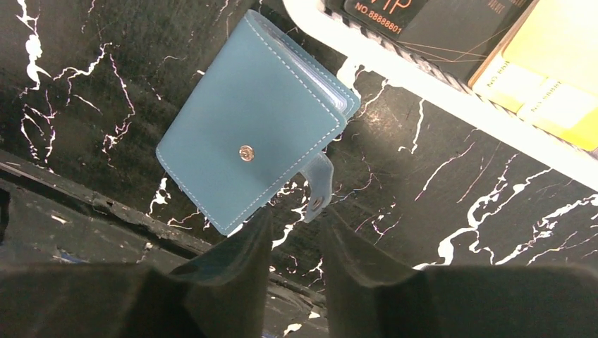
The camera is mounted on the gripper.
| the card holder at (269,108) horizontal side vs hand | Left. |
| the black card at (395,13) from gripper fingertips | 10.2 centimeters. |
| end effector to the card holder at (269,108) axial | 4.1 centimeters. |
